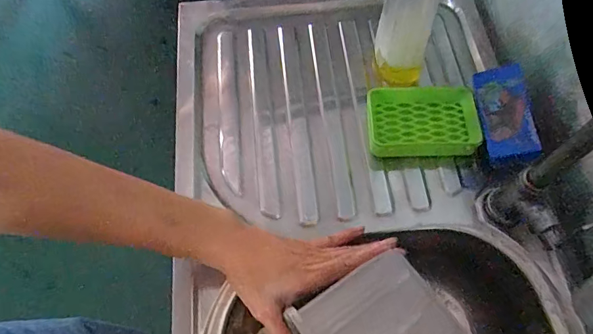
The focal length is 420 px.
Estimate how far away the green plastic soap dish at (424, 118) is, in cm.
47.9
